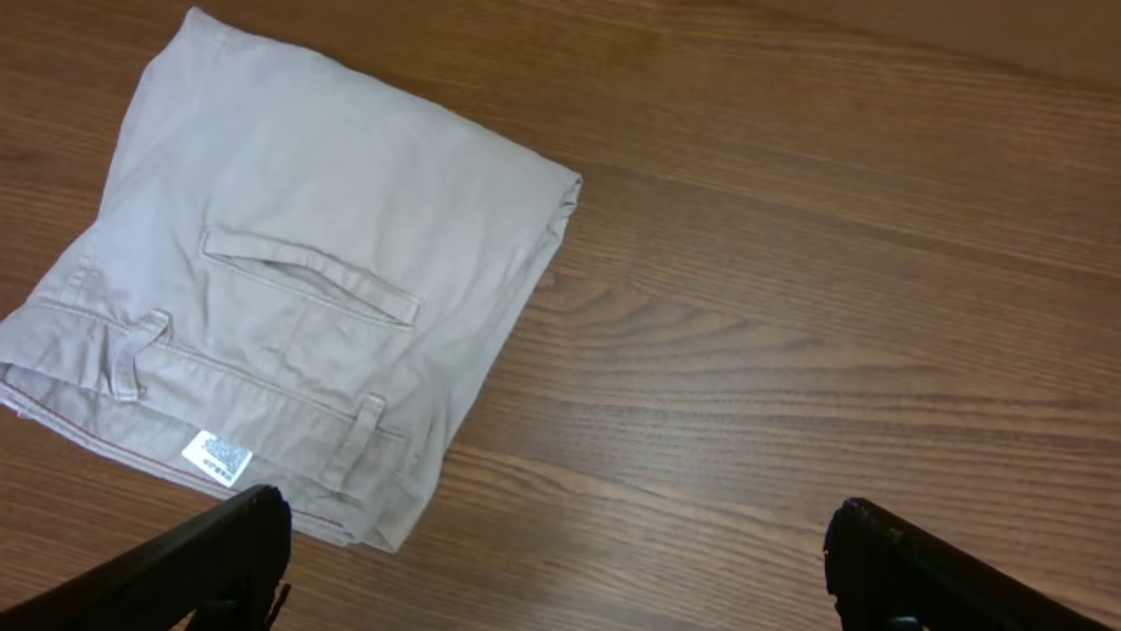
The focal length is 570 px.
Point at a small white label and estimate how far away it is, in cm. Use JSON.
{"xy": [212, 454], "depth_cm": 32.4}
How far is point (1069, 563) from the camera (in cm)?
35.6
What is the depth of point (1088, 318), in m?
0.395
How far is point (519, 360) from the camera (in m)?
0.372
